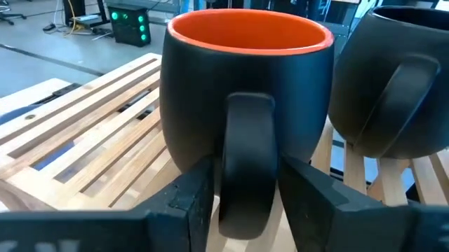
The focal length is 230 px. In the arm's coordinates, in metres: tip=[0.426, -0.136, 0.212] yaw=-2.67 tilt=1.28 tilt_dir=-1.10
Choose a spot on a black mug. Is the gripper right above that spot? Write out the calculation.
Black mug: at (248, 57)
Where the gripper would land: (246, 165)
Gap right in the picture ≈ 0.000 m
Gap up in the picture ≈ 0.016 m
Picture right, in the arm's axes = (cos(yaw), sin(yaw)) = (cos(-2.67), sin(-2.67)) = (-0.891, -0.454)
Picture up, in the arm's axes = (-sin(yaw), cos(yaw)) = (0.454, -0.891)
Move = gap right * picture right + gap up * picture up = 0.000 * (-0.891, -0.454) + 0.016 * (0.454, -0.891) = (0.007, -0.014) m
New position = tip + move = (0.426, -0.136) + (0.007, -0.014) = (0.433, -0.150) m
Distance to move = sqrt(0.007^2 + (-0.014)^2) = 0.016 m
Lined up (within 0.02 m)? 0.016 < 0.02, so yes
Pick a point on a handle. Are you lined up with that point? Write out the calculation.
Handle: at (250, 150)
Where the gripper would land: (246, 165)
Gap right in the picture ≈ -0.001 m
Gap up in the picture ≈ -0.015 m (measured in the arm's xy plane; from this camera angle, the point appears above the landing spot)
Picture right, in the arm's axes = (cos(yaw), sin(yaw)) = (cos(-2.67), sin(-2.67)) = (-0.891, -0.454)
Picture up, in the arm's axes = (-sin(yaw), cos(yaw)) = (0.454, -0.891)
Move = gap right * picture right + gap up * picture up = -0.001 * (-0.891, -0.454) + (-0.015) * (0.454, -0.891) = (-0.006, 0.014) m
New position = tip + move = (0.426, -0.136) + (-0.006, 0.014) = (0.420, -0.122) m
Distance to move = sqrt((-0.006)^2 + 0.014^2) = 0.015 m
Lined up (within 0.02 m)? 0.015 < 0.02, so yes
